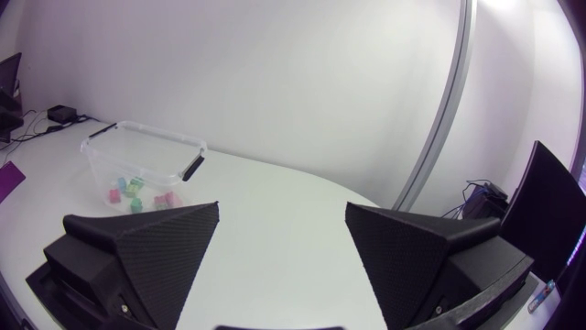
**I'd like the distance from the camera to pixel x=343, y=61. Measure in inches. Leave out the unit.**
27.5

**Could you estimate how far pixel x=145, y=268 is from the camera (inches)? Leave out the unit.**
1.7

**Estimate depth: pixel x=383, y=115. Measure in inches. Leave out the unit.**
30.9

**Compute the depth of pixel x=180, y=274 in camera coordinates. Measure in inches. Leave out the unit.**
2.4

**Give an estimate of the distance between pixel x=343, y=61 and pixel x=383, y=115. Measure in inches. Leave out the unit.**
10.8

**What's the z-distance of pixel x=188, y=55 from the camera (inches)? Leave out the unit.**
26.5

